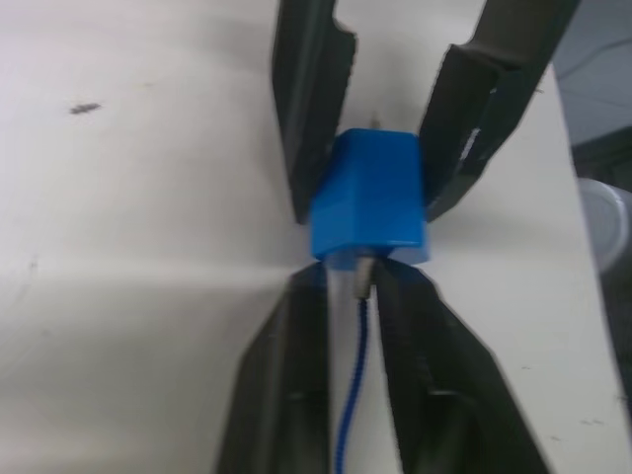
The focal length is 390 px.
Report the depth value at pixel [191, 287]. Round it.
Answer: 10 centimetres
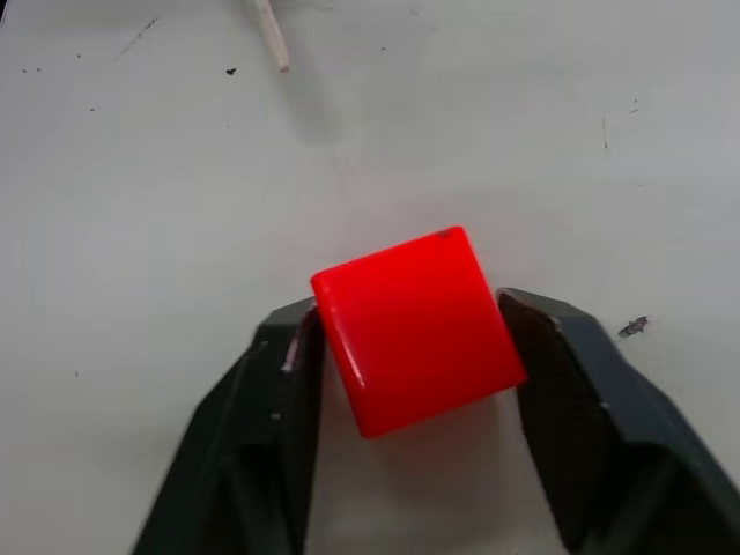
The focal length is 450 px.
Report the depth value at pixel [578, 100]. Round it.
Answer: 11 centimetres
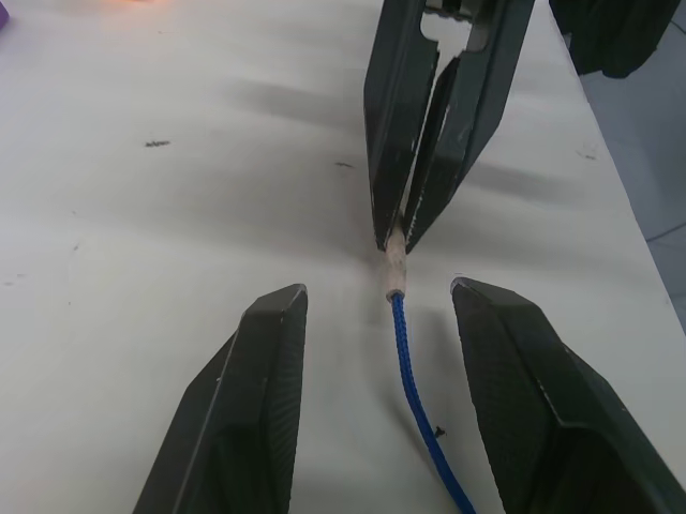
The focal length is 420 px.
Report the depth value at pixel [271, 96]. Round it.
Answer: 16 centimetres
